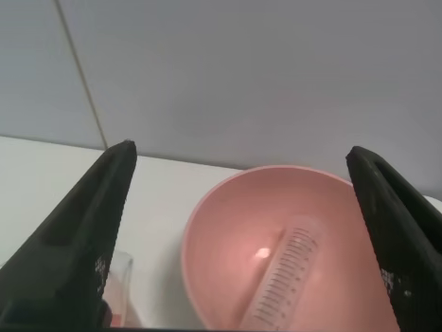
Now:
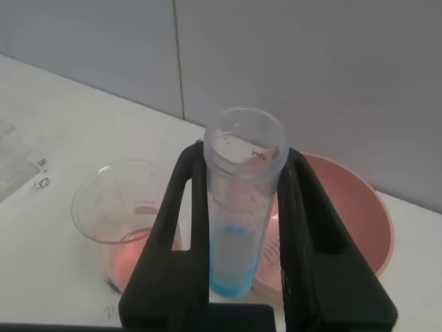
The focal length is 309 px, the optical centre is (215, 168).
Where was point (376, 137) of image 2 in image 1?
[345, 127]
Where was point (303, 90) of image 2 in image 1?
[253, 88]
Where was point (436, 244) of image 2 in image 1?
hidden
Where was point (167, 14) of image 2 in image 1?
[52, 18]
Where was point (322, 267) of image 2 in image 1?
on the gripper
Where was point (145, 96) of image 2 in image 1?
[49, 130]
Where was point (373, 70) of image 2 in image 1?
[335, 50]
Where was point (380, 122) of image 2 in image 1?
[348, 110]
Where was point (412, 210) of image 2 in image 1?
hidden
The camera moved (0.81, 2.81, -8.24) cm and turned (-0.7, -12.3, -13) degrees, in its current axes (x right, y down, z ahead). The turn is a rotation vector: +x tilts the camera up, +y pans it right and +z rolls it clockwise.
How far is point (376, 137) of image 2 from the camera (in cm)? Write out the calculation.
In image 1: (345, 127)
Lens distortion: small
Corrected for the turn = (345, 127) rotated by (0.7, 12.3, 13) degrees = (440, 160)
Parallax in x = 440 − 376 = 64 px
Pixels from centre = 440 − 215 = 225 px
Depth = (focal length × move right − pixels from centre × move ahead) / parallax = (309 × 0.81 − 225 × (-8.24)) / 64 = (250.29 − (-1854)) / 64 = 2104.29 / 64 = 32.9 cm
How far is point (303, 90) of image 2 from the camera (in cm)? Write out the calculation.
In image 1: (253, 88)
Lens distortion: small
Corrected for the turn = (253, 88) rotated by (0.7, 12.3, 13) degrees = (342, 98)
Parallax in x = 342 − 303 = 39 px
Pixels from centre = 342 − 215 = 127 px
Depth = (focal length × move right − pixels from centre × move ahead) / parallax = (309 × 0.81 − 127 × (-8.24)) / 39 = (250.29 − (-1046.48)) / 39 = 1296.77 / 39 = 33.3 cm
